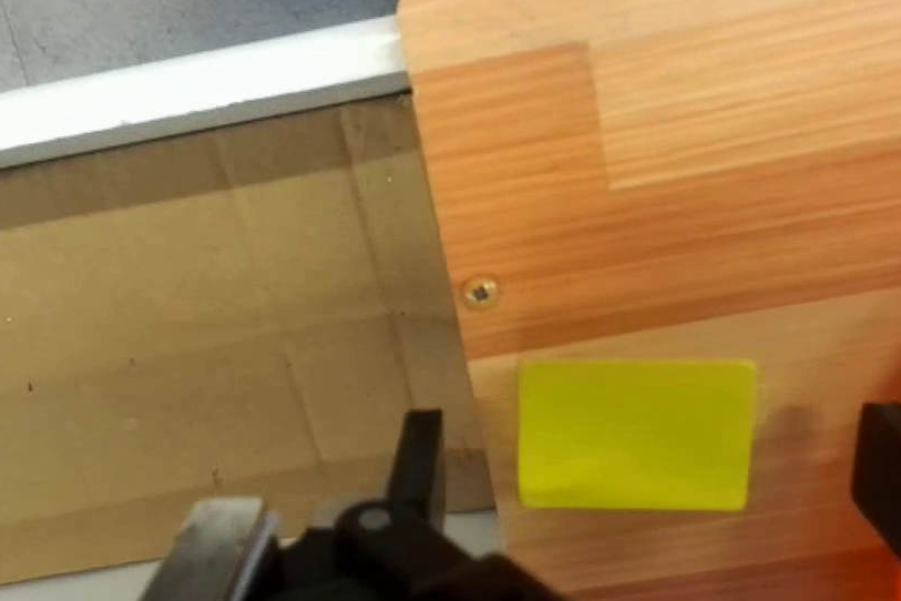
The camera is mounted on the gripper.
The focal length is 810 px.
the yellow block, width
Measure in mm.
34 mm or so.
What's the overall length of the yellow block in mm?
around 51 mm
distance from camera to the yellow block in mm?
Close to 179 mm.
